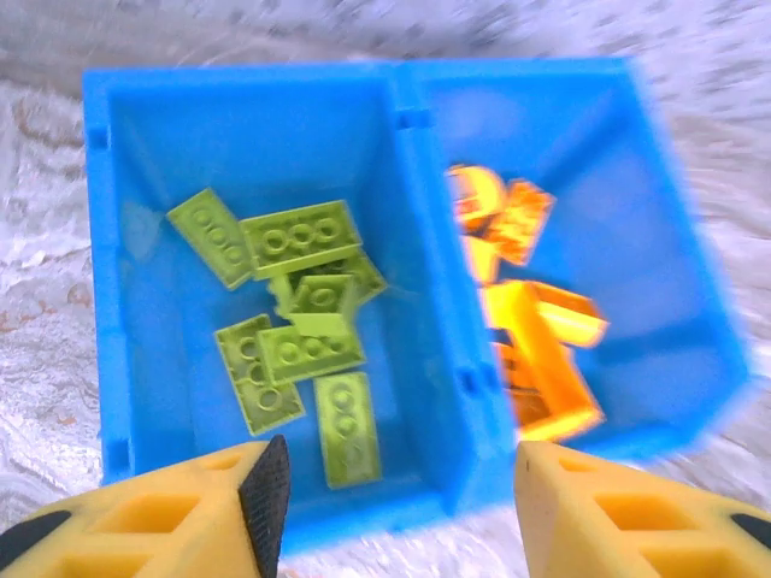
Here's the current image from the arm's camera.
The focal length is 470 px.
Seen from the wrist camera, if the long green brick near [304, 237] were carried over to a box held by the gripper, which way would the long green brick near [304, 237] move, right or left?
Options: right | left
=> right
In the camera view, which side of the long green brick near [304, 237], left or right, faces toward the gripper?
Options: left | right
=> right
